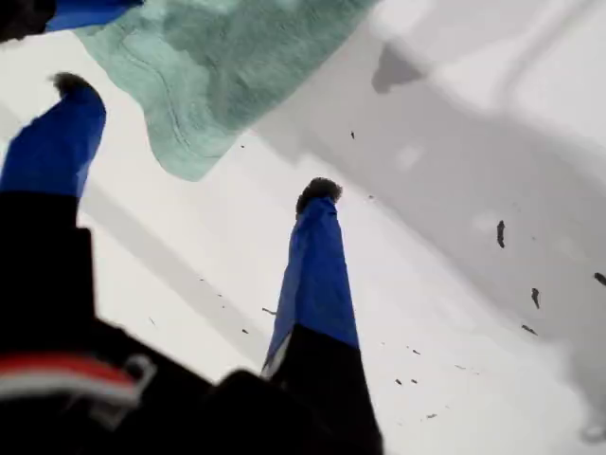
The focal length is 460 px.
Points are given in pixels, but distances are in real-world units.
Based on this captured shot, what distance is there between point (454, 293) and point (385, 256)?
0.033 meters

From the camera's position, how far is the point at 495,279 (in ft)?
0.614

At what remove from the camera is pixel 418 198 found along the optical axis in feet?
0.583

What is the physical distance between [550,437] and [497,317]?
3.29 inches

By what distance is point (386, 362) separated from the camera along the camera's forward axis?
9.61 inches

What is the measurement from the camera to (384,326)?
0.749ft

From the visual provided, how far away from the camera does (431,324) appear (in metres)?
0.216

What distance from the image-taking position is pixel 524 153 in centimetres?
15.3

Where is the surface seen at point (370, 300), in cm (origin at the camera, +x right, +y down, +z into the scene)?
(3.3, 3.5, 22.1)

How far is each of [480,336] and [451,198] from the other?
74 millimetres

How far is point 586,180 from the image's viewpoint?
5.96 inches

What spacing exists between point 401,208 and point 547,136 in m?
0.057

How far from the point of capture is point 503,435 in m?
0.245

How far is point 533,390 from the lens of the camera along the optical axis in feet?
0.711

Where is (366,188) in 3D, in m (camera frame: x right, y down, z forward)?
(0.026, -0.015, 0.183)

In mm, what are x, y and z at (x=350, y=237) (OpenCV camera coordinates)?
(22, 4, 202)

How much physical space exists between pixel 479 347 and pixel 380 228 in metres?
0.075

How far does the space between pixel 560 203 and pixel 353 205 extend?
0.073 meters
